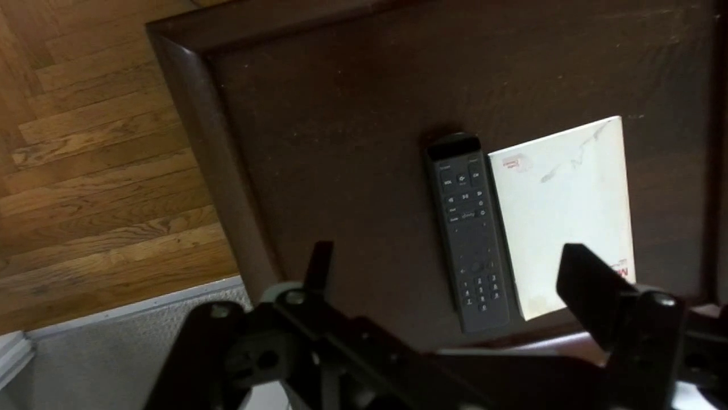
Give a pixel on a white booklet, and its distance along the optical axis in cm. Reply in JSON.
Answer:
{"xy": [563, 216], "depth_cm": 41.3}

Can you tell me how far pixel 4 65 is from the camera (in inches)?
38.62

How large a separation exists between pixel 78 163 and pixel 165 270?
1.163ft

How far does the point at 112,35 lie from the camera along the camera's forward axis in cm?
96.5

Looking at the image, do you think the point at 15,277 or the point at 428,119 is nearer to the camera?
the point at 428,119

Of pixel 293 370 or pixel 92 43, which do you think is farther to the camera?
pixel 92 43

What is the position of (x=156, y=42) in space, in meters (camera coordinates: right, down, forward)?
(-0.165, -0.129, 0.329)

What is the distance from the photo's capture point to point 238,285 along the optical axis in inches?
47.50

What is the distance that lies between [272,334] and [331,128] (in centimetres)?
29.3

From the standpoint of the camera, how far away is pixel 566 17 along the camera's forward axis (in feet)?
1.175

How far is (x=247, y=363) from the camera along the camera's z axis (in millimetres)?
113

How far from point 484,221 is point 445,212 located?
0.037 m

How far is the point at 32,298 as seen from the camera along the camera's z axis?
120.5 centimetres

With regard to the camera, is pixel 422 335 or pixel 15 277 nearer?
pixel 422 335

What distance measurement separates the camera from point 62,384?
4.234 feet

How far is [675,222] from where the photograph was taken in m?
0.427

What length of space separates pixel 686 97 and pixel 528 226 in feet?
0.595

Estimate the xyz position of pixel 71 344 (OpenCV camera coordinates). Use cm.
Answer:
(-87.8, 41.1, 124.4)
